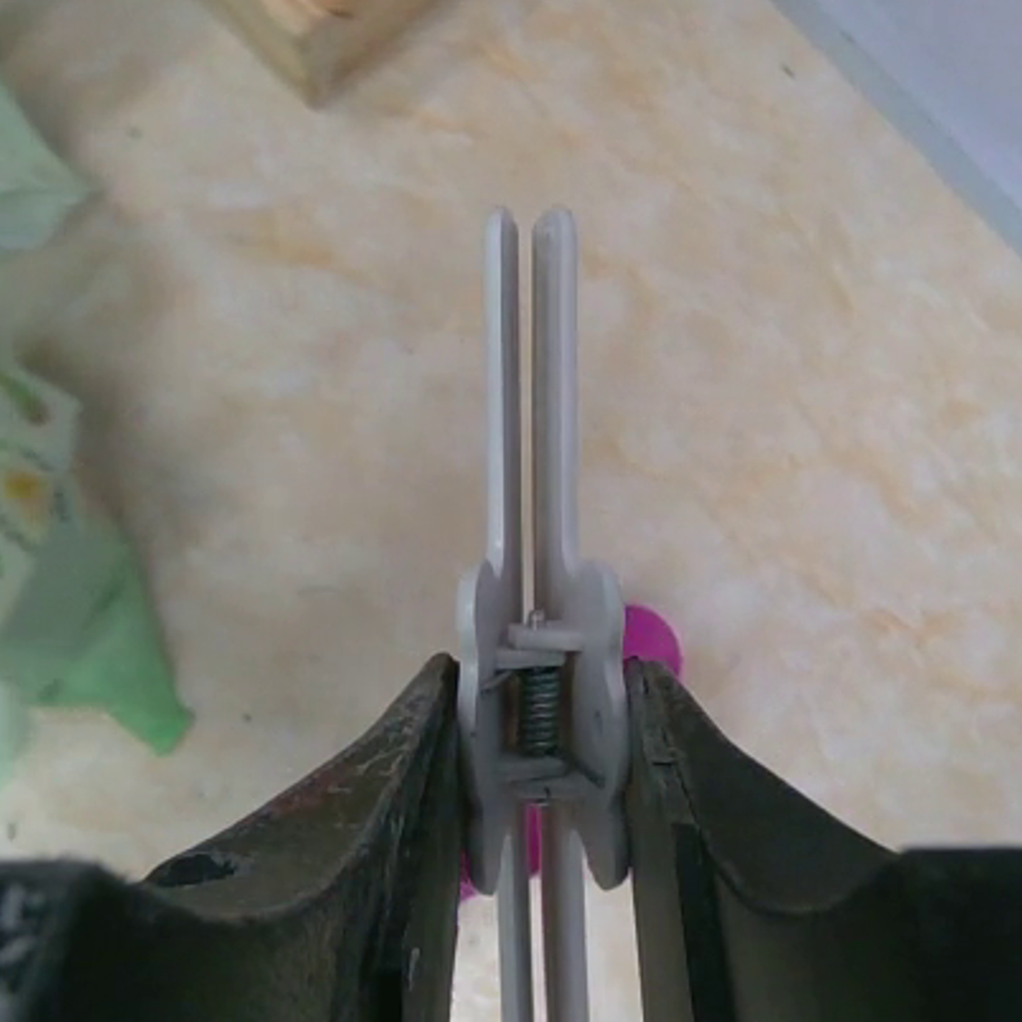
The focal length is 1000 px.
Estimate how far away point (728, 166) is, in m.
0.46
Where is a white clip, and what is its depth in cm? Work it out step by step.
Location: (545, 654)
Opposite edges: (461, 677), (621, 669)
Apparent size = √((621 - 461)² + (677 - 669)²) = 160 px
Real size ≈ 2.2 cm
Depth = focal length × real size / apparent size = 1000 × 2.2 / 160 = 13.8 cm
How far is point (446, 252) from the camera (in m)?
0.43
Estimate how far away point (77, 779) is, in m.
0.39
